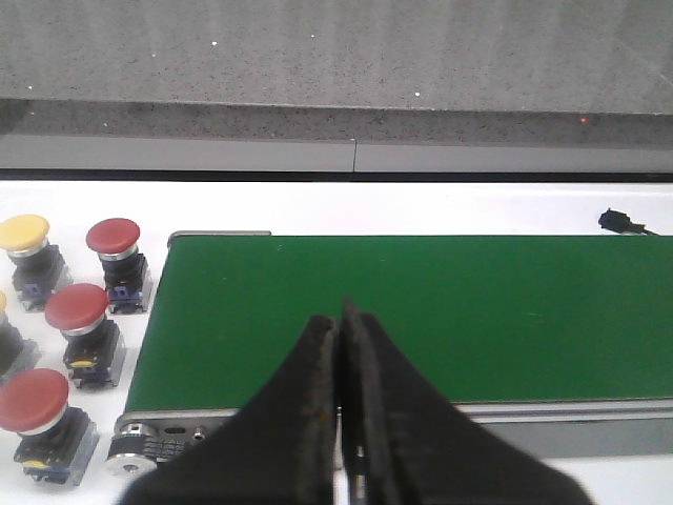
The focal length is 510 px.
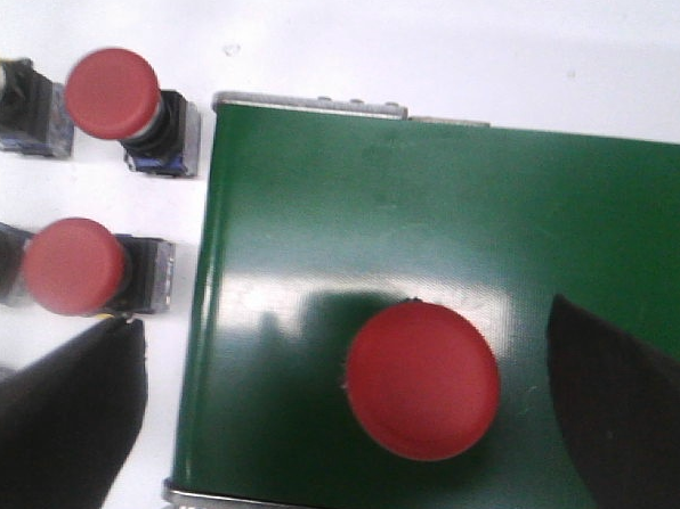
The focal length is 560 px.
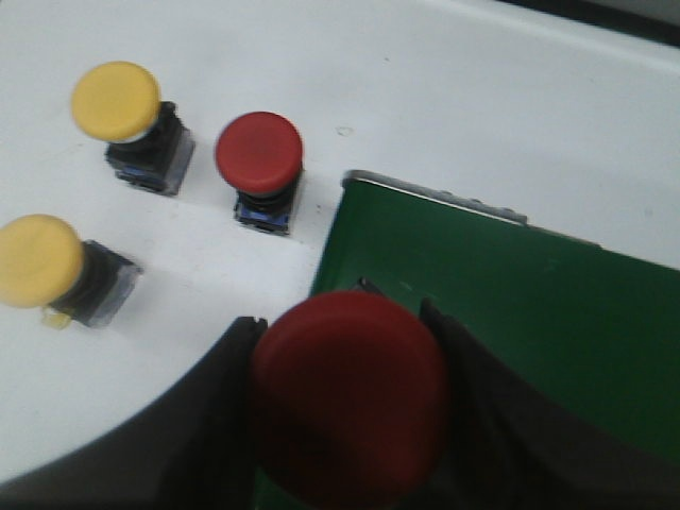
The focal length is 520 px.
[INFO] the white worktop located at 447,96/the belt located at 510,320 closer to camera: belt
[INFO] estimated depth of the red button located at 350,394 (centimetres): 9.5
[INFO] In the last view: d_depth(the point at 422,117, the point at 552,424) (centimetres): 23.5
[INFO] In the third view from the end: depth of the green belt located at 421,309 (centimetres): 35.9
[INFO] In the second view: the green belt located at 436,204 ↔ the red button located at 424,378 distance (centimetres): 10.2
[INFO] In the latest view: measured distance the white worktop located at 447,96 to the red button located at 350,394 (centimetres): 25.6
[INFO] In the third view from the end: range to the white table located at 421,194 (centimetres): 57.9
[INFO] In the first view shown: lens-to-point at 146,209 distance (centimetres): 53.2
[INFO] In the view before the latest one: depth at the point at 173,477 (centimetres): 21.5
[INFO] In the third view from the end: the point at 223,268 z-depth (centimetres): 38.0
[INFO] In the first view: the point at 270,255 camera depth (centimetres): 39.3
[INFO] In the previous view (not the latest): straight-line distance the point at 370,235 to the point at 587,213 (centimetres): 8.4
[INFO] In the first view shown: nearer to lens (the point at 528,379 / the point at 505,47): point at 528,379
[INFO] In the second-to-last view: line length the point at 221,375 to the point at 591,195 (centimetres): 15.8
